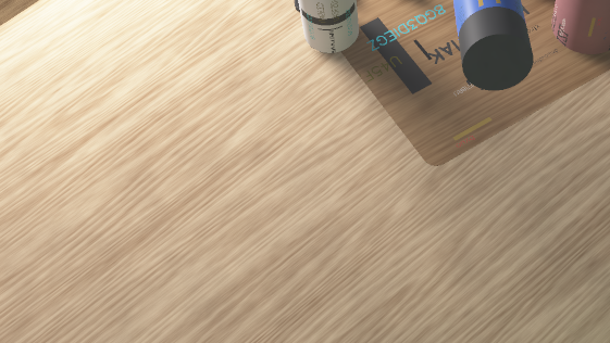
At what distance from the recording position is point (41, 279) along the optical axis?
100.1 centimetres

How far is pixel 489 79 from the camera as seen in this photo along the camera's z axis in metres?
0.80

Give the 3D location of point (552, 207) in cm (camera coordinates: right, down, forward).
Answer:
(26.3, 3.9, 97.6)

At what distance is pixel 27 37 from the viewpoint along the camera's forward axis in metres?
1.17

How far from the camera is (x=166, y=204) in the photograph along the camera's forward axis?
1.03m

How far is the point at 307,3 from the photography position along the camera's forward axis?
103.9 centimetres

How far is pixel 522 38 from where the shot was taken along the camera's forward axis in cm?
77.1

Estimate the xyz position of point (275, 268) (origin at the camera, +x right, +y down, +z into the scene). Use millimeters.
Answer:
(-31, 103, 977)

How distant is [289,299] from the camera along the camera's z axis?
958 mm

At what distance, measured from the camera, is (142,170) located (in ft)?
3.46

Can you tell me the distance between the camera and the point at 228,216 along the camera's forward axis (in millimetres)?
1015
